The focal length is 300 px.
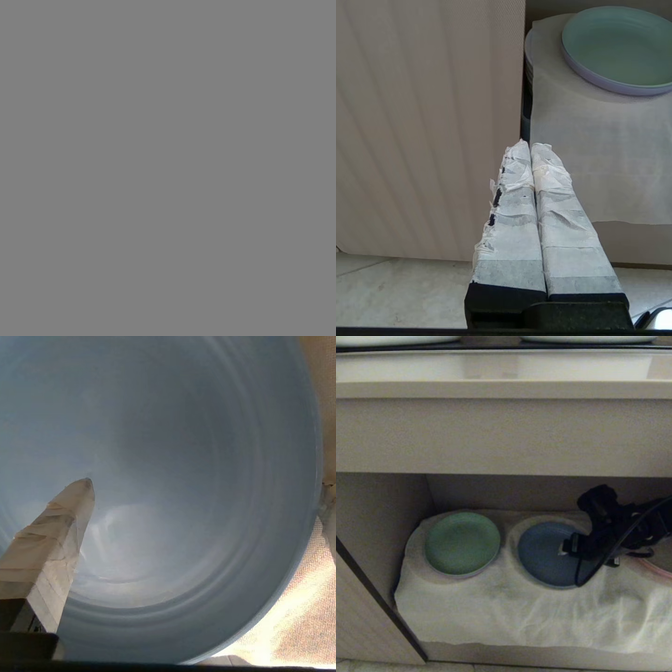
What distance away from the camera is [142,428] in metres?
0.134

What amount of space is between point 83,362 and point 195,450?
6.0cm

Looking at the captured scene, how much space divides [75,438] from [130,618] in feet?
0.310

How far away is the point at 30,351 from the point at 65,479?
0.060 metres

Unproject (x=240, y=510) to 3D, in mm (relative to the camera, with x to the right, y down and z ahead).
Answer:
(32, 3, 130)

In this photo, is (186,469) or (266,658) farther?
(266,658)

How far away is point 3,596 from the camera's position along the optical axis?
0.075 metres

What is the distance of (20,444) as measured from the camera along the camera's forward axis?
0.154 metres

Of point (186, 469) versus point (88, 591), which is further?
point (88, 591)

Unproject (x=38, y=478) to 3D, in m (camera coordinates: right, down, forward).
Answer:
(-0.067, -0.013, 0.157)

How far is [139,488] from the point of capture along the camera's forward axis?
5.64 inches

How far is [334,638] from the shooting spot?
0.455 ft

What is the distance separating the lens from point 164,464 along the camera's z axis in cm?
13.6

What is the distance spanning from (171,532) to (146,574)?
2.7 centimetres

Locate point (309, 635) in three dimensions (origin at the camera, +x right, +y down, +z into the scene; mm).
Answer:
(70, 65, 144)

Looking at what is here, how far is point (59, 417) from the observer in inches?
5.65

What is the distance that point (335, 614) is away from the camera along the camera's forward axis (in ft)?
0.435

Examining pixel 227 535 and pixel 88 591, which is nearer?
pixel 227 535

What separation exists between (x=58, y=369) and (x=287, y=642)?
171mm

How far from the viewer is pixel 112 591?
16.2 centimetres

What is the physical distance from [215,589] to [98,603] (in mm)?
66
